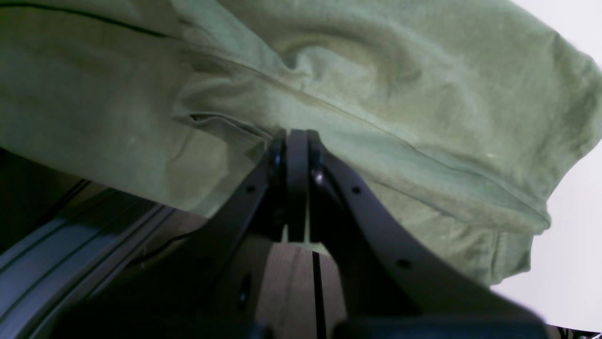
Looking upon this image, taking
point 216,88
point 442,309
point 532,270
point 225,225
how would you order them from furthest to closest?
point 532,270 → point 216,88 → point 225,225 → point 442,309

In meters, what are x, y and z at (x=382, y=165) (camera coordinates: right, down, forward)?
(0.050, -0.002, 0.159)

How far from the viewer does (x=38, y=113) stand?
0.171 m

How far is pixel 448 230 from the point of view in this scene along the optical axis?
0.189 metres

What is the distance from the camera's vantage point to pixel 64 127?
17.4 centimetres

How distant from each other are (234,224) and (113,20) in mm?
158

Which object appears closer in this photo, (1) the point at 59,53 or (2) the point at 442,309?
(2) the point at 442,309

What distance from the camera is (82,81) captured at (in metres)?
0.166

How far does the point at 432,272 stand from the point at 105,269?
10.93 inches

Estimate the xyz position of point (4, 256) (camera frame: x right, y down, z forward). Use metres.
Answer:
(-0.227, 0.066, 0.192)

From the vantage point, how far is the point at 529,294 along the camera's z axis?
0.812 ft

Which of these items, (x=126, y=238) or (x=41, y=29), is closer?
(x=41, y=29)

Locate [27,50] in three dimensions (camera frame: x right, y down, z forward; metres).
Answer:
(-0.175, -0.076, 0.161)

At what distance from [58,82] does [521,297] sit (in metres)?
0.423

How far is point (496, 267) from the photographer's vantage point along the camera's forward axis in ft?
0.631

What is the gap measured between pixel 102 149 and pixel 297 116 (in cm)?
13.7

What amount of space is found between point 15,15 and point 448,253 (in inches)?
13.09

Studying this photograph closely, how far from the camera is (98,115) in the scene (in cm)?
17.0

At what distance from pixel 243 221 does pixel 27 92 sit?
0.203 metres

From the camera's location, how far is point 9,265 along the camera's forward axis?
0.187m

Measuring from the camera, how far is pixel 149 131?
0.161 metres

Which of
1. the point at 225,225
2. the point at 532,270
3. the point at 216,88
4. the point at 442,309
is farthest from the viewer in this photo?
the point at 532,270
